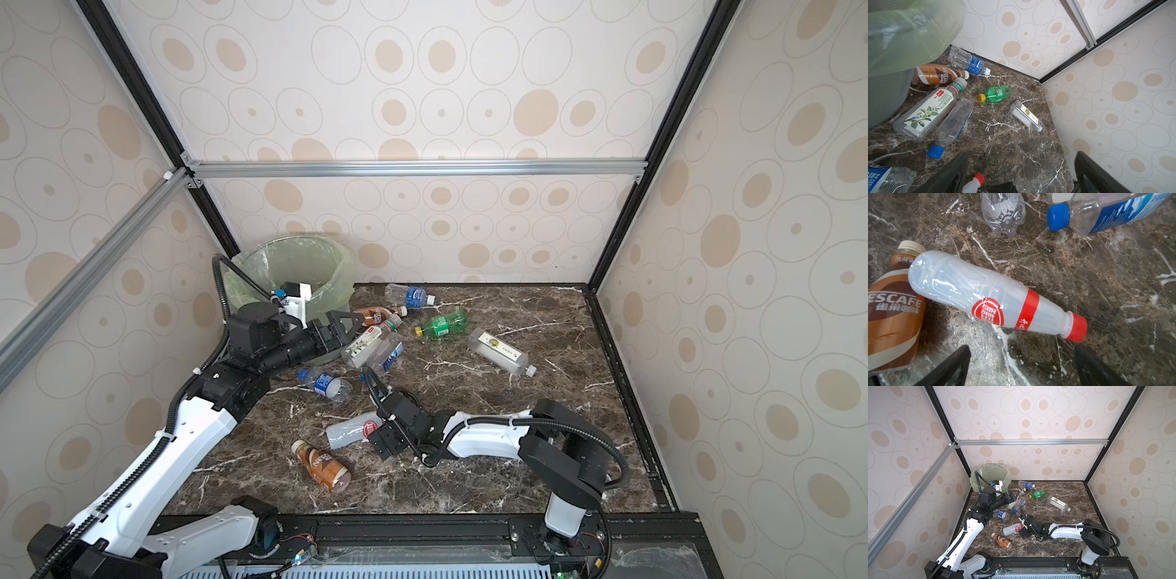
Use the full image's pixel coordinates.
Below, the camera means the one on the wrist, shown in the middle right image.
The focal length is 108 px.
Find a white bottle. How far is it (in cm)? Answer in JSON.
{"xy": [954, 286], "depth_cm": 11.6}
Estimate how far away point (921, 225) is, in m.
0.211
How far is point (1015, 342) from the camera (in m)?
0.146
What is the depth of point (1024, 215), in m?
0.157
